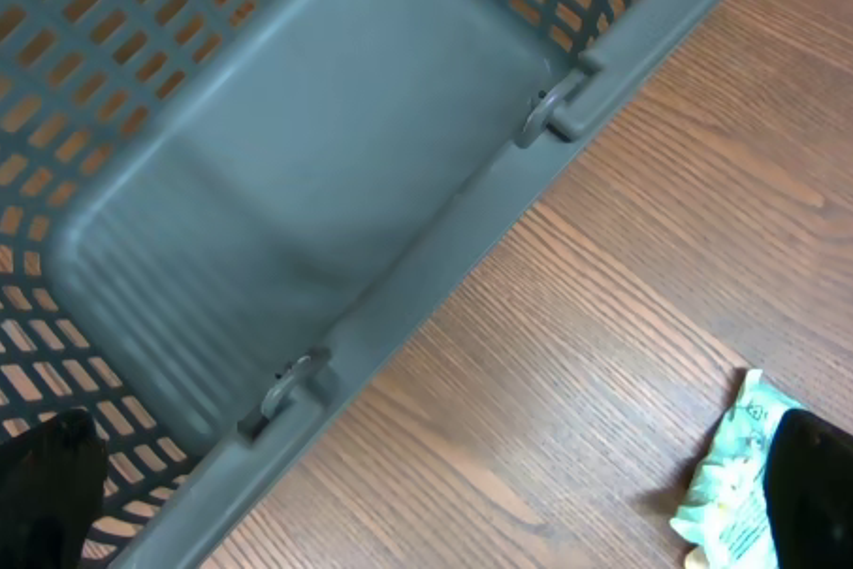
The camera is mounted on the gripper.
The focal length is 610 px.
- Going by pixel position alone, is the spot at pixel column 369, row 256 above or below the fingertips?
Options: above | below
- above
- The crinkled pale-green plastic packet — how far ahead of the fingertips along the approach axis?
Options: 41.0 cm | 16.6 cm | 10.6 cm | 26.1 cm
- 16.6 cm
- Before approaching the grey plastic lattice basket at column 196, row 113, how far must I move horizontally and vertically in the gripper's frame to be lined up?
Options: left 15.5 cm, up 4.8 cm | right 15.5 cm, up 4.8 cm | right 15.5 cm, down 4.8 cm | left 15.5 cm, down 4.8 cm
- left 15.5 cm, down 4.8 cm
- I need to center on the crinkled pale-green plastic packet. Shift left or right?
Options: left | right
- right
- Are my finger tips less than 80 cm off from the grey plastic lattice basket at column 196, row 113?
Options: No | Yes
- Yes
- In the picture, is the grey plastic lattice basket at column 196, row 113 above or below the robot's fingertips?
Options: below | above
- above
